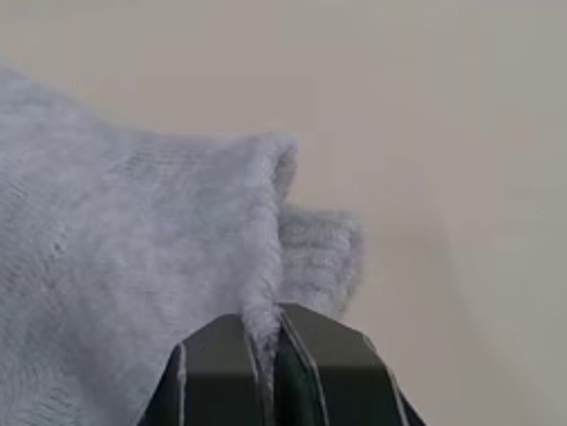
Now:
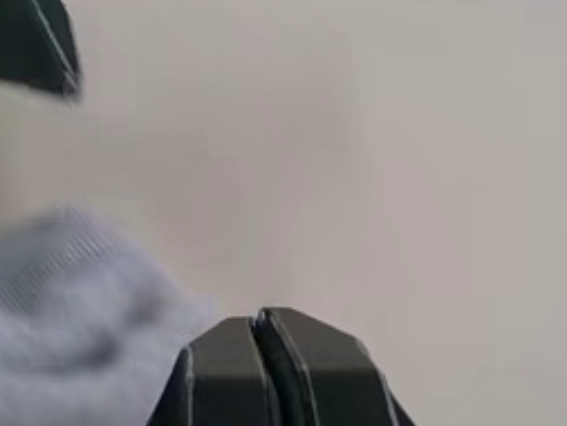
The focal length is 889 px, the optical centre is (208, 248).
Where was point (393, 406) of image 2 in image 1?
on the gripper
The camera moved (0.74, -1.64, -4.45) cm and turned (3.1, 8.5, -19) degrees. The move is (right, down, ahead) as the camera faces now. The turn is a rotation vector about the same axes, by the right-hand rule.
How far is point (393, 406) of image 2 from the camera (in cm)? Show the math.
Match in image 1: it moves with the camera, so can't triangulate
Estimated depth ≈ 7.2 cm
